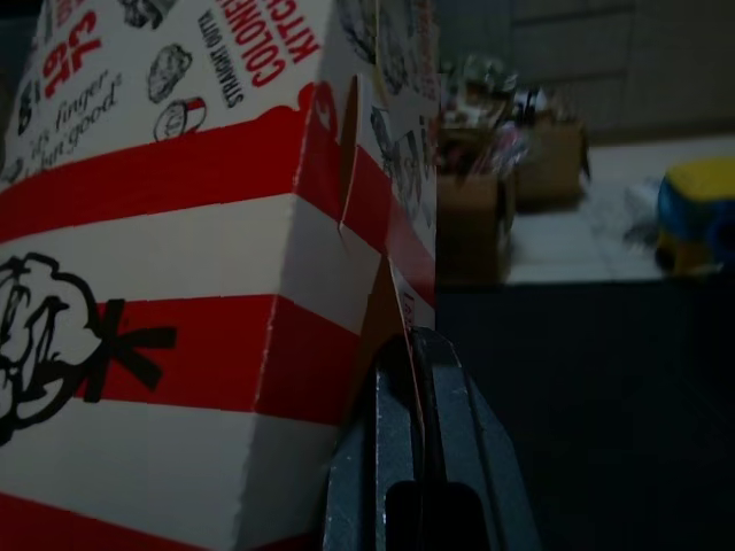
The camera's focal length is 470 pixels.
<question>What's the camera depth reading for the surface at column 503, row 483? Tell me briefly.</question>
<answer>The range from the camera to the surface at column 503, row 483 is 65 millimetres.</answer>
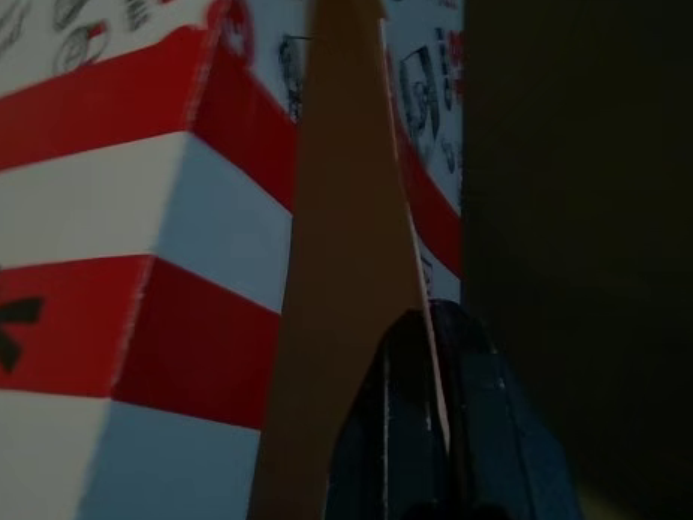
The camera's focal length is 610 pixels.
<question>What's the camera depth reading for the surface at column 394, row 424? Tell me briefly.</question>
<answer>The range from the camera to the surface at column 394, row 424 is 77 millimetres.</answer>
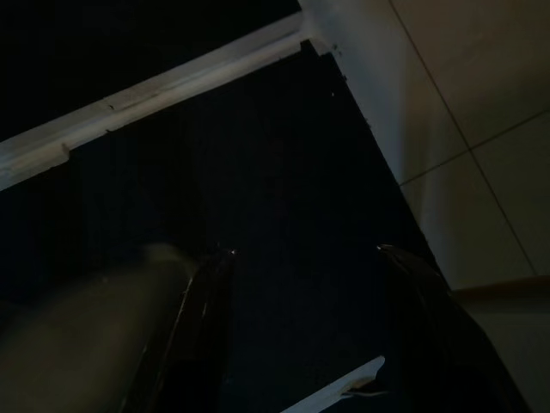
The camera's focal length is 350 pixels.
<question>What's the camera depth reading for the surface at column 35, row 182? Tell me briefly.</question>
<answer>The range from the camera to the surface at column 35, row 182 is 591 millimetres.</answer>
